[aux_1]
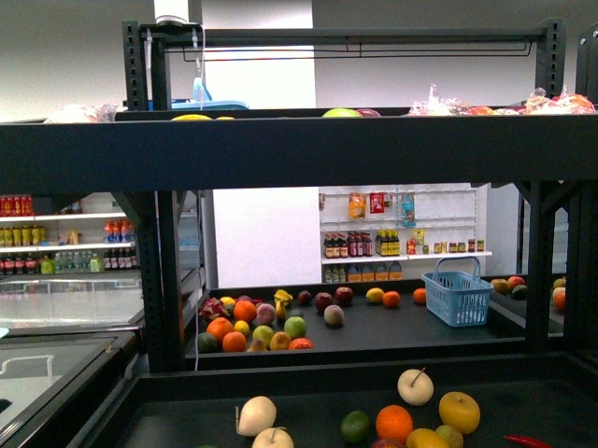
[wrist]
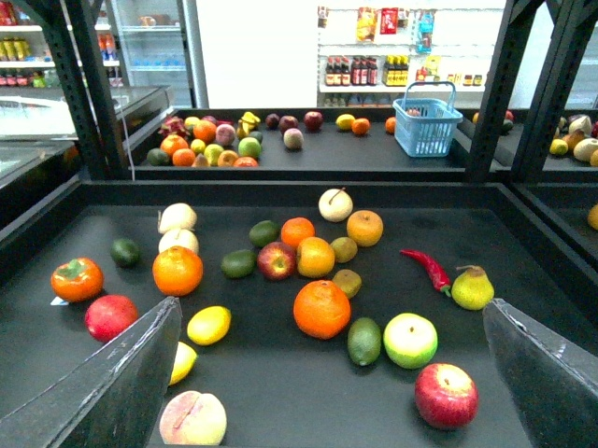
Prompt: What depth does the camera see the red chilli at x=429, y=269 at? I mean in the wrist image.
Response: 78.5 centimeters.

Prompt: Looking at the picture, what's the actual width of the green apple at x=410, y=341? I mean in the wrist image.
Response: 8.3 centimeters.

